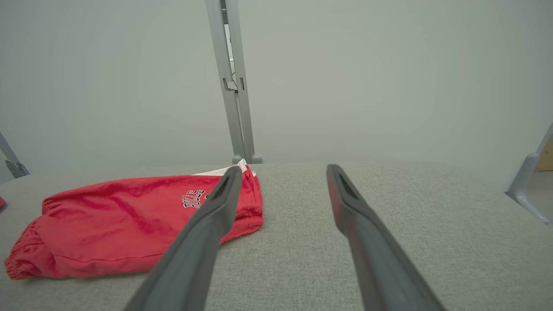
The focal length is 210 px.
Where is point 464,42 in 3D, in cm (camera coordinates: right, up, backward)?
(49.0, 29.7, -54.1)

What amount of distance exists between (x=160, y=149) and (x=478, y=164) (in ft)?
3.580

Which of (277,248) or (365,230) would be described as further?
(277,248)

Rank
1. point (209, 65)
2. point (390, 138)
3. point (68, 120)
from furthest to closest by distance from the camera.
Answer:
point (68, 120)
point (390, 138)
point (209, 65)

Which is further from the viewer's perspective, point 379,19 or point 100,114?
point 100,114

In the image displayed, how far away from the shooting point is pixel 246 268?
23.1 centimetres

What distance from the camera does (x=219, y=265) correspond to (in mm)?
235

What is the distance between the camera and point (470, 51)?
1.801 ft

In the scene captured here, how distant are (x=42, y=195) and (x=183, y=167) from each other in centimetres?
25.6

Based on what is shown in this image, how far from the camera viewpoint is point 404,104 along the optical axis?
2.060 ft

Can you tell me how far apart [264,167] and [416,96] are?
507mm

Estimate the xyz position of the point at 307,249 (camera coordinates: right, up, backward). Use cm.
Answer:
(3.5, -11.0, -24.7)

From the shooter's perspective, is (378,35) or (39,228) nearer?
(39,228)

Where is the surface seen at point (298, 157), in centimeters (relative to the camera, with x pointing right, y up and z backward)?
(7.5, -0.7, -73.7)

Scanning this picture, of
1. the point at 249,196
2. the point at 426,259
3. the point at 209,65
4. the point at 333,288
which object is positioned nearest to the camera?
the point at 333,288

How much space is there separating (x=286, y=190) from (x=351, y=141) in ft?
1.396

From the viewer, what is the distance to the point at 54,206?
0.893 ft

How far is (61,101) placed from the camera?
70.7 centimetres

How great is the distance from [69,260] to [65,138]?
0.831m

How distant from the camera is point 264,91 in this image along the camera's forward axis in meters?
0.644

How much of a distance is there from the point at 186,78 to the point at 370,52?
531mm

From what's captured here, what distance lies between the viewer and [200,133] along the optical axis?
28.48 inches

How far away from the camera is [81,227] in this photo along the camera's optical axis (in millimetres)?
251
